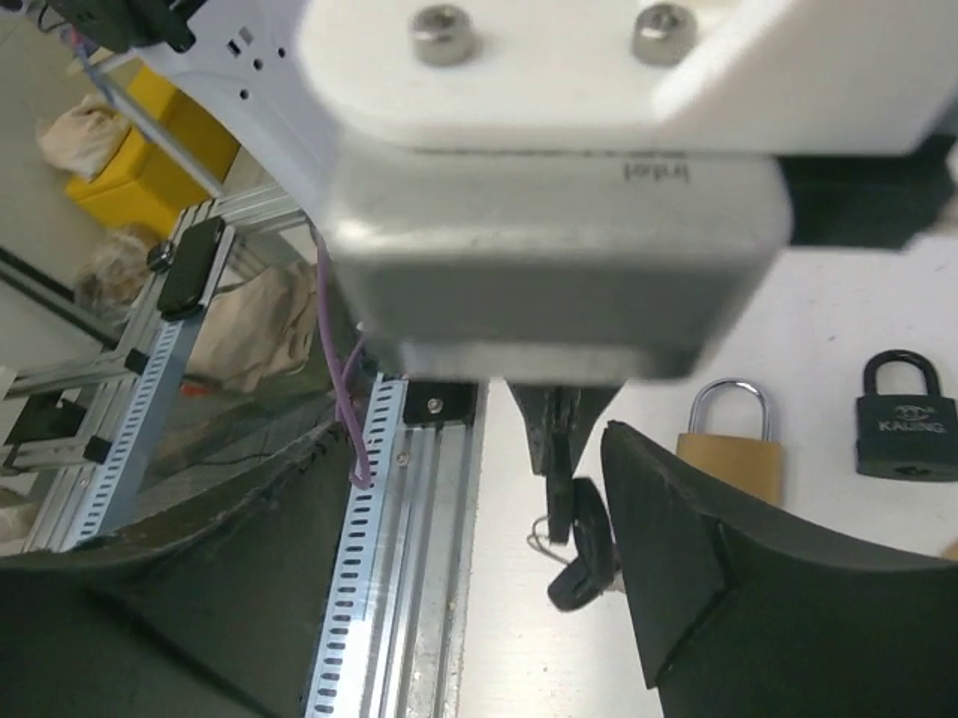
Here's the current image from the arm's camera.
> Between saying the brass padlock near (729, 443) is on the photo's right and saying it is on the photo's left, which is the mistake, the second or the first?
The second.
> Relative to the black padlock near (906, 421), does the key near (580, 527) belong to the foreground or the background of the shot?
The foreground.
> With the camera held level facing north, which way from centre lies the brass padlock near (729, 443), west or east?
East.
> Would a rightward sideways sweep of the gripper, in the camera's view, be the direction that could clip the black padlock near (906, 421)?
Yes.
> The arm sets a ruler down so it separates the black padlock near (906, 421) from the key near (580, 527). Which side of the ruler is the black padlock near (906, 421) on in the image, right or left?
Right.
